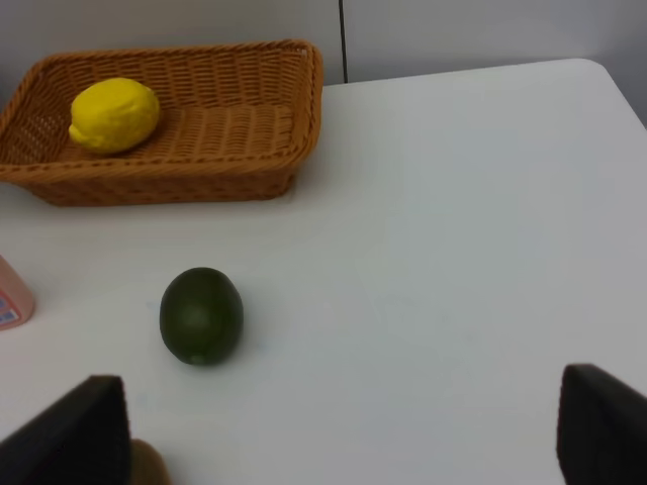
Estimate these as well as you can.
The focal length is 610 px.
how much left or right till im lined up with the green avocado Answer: left by 84 mm
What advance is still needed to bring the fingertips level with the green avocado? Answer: ~263 mm
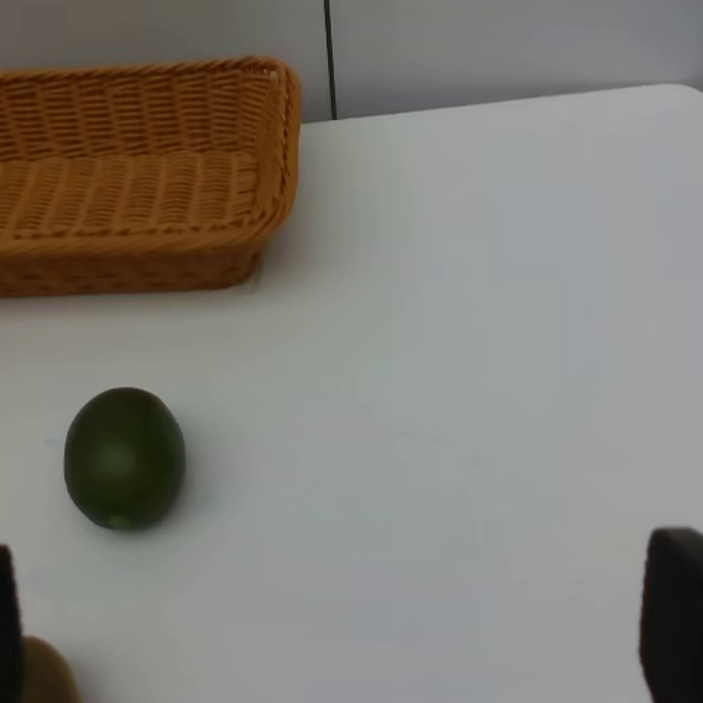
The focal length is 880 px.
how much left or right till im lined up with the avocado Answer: left by 83 mm
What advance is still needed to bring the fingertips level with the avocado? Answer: ~262 mm
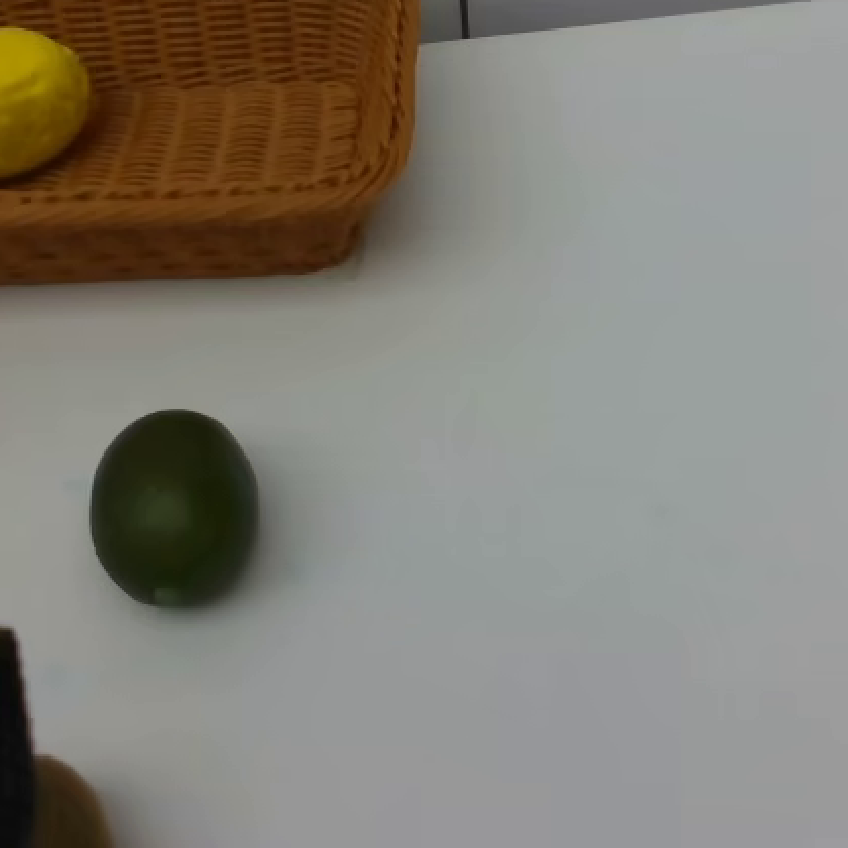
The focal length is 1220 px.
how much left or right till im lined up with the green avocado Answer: left by 85 mm
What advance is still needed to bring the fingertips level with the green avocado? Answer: ~262 mm
